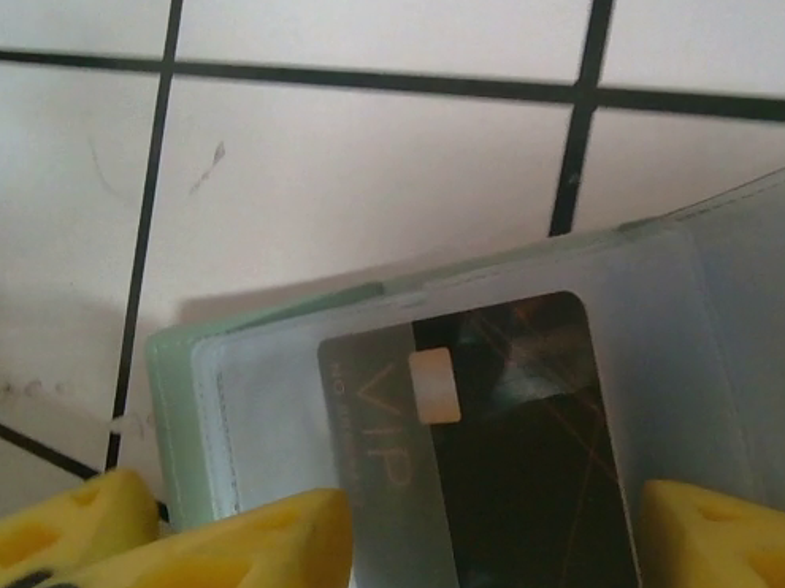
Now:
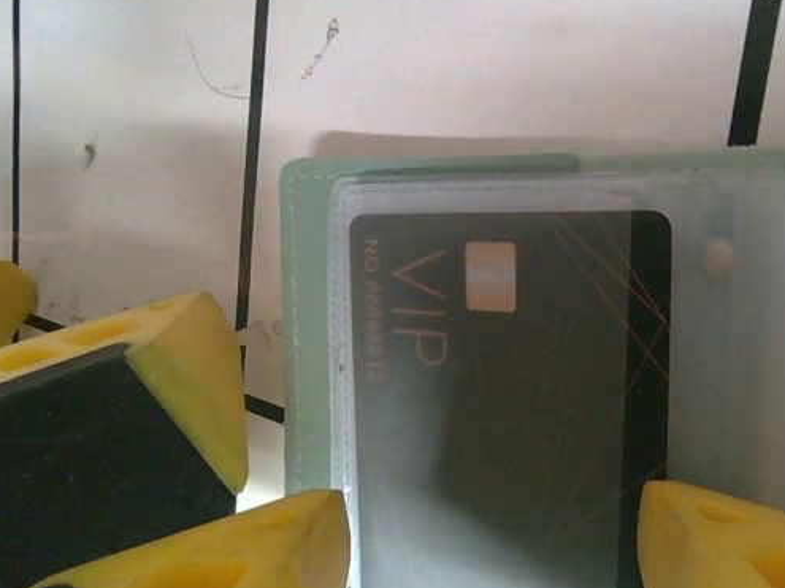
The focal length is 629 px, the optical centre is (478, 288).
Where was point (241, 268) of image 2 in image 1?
[123, 361]
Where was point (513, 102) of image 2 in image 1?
[367, 239]
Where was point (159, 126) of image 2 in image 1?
[58, 217]
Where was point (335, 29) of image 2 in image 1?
[222, 152]
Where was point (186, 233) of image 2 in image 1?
[74, 322]
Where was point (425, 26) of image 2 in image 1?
[298, 161]
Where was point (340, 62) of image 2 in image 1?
[224, 183]
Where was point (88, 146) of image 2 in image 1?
out of view
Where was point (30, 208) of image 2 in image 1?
out of view
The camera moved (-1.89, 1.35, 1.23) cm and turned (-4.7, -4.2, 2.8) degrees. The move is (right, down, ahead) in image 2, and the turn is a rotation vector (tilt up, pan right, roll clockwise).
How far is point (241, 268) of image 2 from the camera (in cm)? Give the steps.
Match in image 1: (123, 361)
Lens distortion: small
Without the rotation = (123, 361) rotated by (4.7, 4.2, -2.8) degrees = (186, 323)
Shift in x = 186 - 241 = -55 px
Pixels from centre = 186 - 478 = -292 px
Depth = (focal length · move right - pixels from centre · move ahead) / shift = (629 · (-1.89) - (-292) · 1.23) / (-55) = (-1188.81 - (-359.16)) / (-55) = -829.65 / (-55) = 15.1 cm
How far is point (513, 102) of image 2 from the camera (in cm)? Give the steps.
Match in image 1: (367, 239)
Lens distortion: small
Without the rotation = (367, 239) rotated by (4.7, 4.2, -2.8) degrees = (410, 192)
Shift in x = 410 - 513 = -103 px
Pixels from centre = 410 - 478 = -68 px
Depth = (focal length · move right - pixels from centre · move ahead) / shift = (629 · (-1.89) - (-68) · 1.23) / (-103) = (-1188.81 - (-83.64)) / (-103) = -1105.17 / (-103) = 10.7 cm
